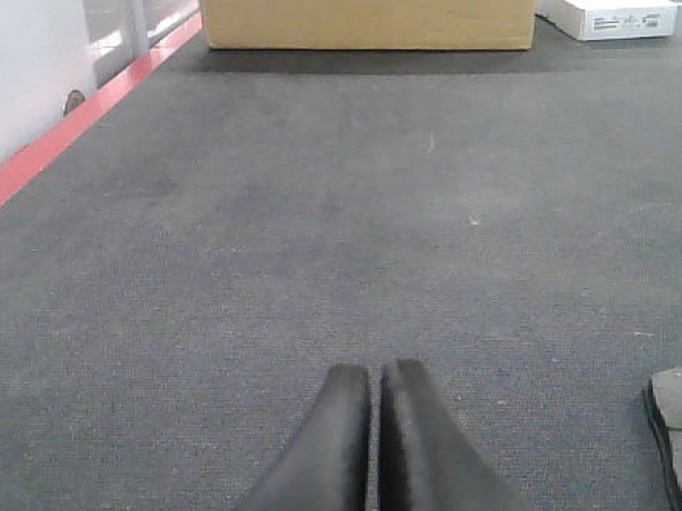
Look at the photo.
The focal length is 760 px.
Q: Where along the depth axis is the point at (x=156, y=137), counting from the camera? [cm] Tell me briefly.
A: 75.9 centimeters.
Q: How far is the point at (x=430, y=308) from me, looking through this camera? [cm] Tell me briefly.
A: The point at (x=430, y=308) sits about 45.8 centimeters away.
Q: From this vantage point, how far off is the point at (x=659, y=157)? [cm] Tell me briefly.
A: It's about 65.6 centimeters away.
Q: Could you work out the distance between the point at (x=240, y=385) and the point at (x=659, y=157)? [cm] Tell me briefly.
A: That's roughly 44.4 centimeters.
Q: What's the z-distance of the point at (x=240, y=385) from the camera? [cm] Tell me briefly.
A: The point at (x=240, y=385) sits about 40.2 centimeters away.
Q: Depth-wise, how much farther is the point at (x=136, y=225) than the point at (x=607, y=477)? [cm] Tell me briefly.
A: Close to 24.3 centimeters.
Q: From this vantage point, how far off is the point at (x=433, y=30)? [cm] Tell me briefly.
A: The point at (x=433, y=30) sits about 102.6 centimeters away.
